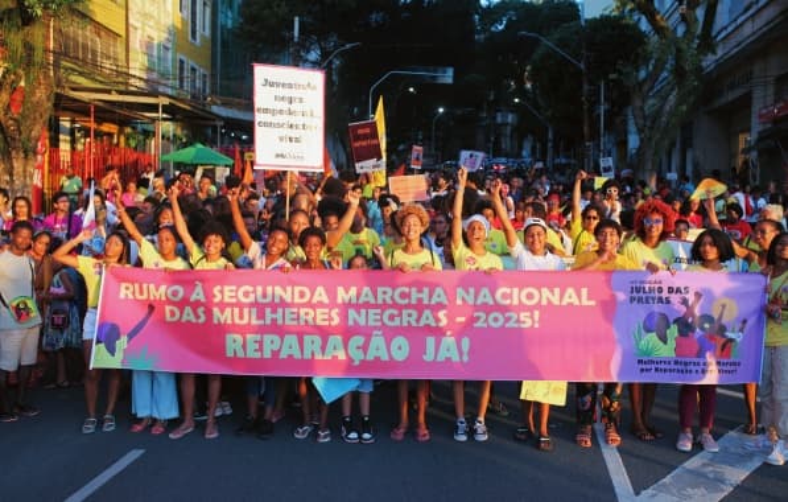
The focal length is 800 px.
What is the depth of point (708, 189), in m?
8.86
